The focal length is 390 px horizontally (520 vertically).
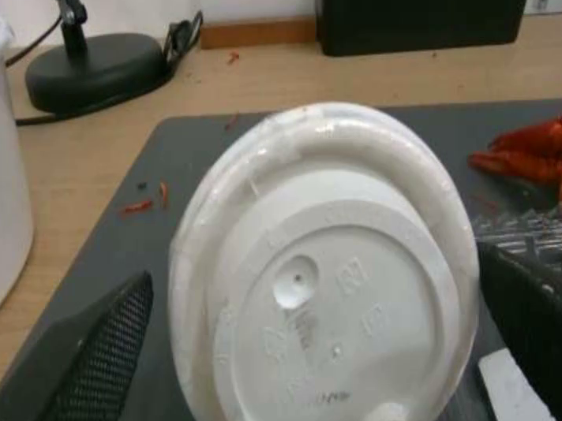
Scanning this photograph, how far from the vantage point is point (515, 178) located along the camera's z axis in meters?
0.238

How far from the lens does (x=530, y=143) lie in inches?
8.77

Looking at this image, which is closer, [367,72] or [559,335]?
[559,335]

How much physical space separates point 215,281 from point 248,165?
24 mm

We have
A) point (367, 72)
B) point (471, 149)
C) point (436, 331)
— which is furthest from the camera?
point (367, 72)

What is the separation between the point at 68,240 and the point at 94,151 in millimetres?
105

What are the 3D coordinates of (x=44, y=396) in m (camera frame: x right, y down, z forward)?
(-0.045, 0.026, 0.070)

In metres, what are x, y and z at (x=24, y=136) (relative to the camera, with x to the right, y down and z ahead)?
(-0.235, -0.051, 0.349)

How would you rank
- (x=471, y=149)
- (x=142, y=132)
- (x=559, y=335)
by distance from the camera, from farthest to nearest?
(x=142, y=132) → (x=471, y=149) → (x=559, y=335)

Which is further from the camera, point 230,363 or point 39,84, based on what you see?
point 39,84

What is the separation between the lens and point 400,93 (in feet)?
1.222

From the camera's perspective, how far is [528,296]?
0.093m

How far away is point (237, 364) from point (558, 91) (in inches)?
15.28

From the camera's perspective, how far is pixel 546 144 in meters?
0.215

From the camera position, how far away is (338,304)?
9.8 centimetres

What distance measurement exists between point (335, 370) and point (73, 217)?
0.700 ft

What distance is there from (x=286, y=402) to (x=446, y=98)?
320 millimetres

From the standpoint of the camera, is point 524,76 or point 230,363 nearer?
point 230,363

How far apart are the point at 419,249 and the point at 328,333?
0.028 m

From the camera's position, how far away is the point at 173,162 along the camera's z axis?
0.291 meters

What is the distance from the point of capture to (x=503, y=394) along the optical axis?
135mm

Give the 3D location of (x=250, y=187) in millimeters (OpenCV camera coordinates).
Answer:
(-8, -4, 98)

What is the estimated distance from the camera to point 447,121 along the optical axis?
31.7 cm
